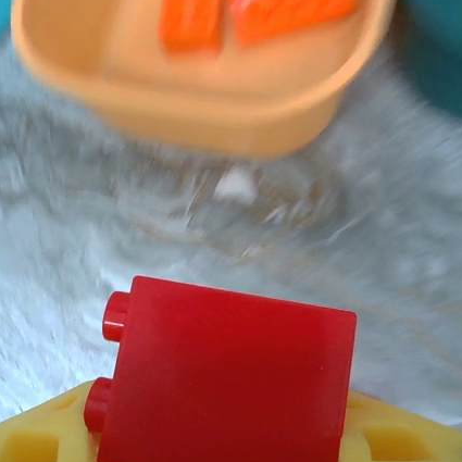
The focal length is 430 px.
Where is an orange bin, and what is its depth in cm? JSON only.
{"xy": [62, 35], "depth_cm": 22.5}
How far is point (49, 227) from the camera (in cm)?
23.8
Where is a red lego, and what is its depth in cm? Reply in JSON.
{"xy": [224, 399], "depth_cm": 6.6}
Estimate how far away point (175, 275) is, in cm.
21.8
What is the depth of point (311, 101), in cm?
15.9
